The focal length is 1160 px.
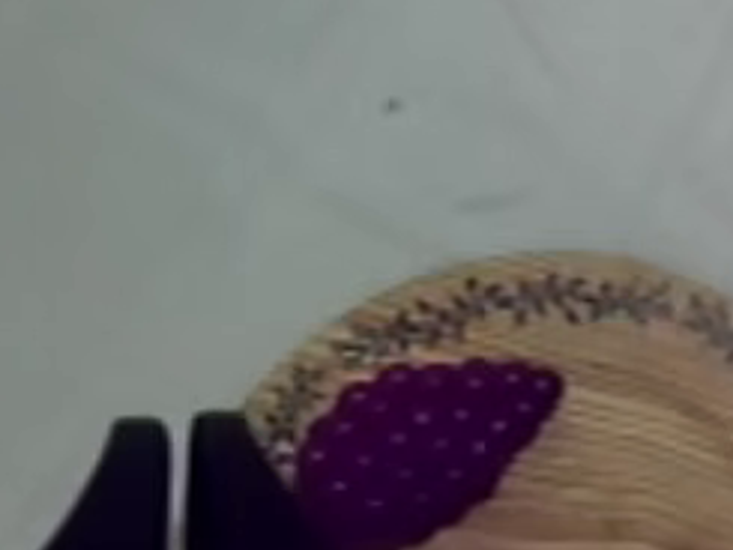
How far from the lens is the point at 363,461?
53.0 centimetres

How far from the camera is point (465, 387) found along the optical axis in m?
0.532

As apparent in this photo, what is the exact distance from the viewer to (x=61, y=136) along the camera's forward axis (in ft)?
2.198

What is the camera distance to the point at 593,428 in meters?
0.512

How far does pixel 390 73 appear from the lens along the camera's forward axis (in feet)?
2.095

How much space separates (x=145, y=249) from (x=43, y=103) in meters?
0.128

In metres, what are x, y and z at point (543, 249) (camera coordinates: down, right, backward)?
(-0.012, 0.087, -0.566)

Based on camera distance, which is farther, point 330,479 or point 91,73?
point 91,73

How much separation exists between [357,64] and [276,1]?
0.237 ft

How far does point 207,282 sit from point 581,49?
0.237 metres

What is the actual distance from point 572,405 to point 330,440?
4.44 inches

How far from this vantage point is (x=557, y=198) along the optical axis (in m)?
0.580

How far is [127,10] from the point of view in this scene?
0.691 meters

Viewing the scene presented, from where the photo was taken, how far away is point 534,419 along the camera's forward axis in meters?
0.519

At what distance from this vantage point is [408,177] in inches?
23.89

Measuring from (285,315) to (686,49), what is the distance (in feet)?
0.824

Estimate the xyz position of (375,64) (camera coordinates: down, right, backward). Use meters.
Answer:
(-0.118, 0.006, -0.644)

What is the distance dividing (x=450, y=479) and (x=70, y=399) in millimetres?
210

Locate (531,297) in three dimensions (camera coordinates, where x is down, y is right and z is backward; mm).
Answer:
(11, 78, -545)
